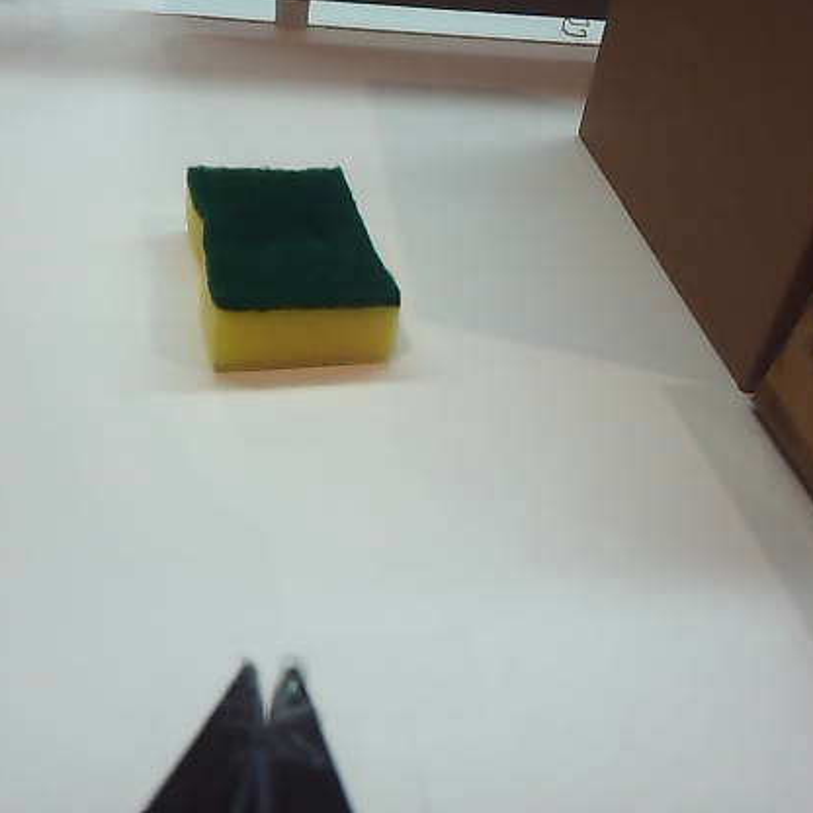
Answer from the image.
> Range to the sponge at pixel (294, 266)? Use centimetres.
33 cm.
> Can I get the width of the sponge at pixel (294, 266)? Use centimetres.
7 cm.
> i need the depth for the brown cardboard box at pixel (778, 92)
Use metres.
0.33 m.
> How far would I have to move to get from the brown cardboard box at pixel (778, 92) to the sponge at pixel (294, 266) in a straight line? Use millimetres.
189 mm.
